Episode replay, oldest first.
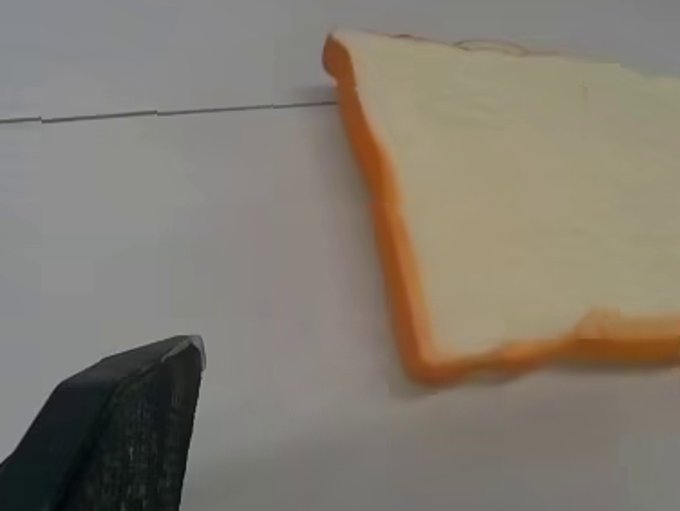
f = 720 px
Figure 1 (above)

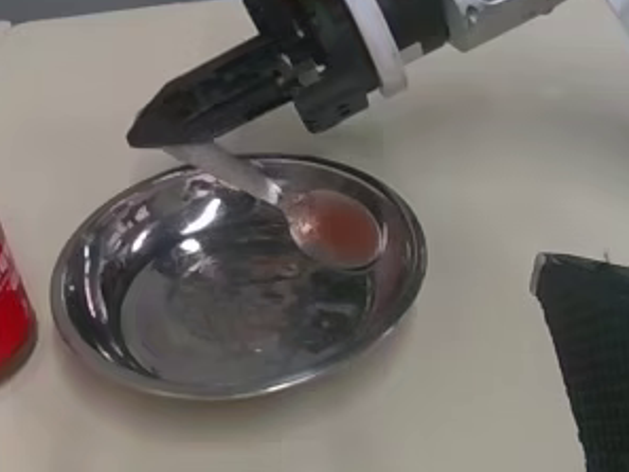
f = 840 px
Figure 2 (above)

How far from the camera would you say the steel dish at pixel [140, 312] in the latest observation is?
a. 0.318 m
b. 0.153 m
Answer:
a
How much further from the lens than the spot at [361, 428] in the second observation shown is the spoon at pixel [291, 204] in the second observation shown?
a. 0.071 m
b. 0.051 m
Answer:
a
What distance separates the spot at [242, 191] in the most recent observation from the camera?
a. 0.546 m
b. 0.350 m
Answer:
b
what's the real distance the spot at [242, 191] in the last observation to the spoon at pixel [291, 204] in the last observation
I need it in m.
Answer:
0.021 m.
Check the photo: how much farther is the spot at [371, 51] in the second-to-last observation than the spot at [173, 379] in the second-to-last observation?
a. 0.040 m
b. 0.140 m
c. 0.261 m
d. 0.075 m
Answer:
b
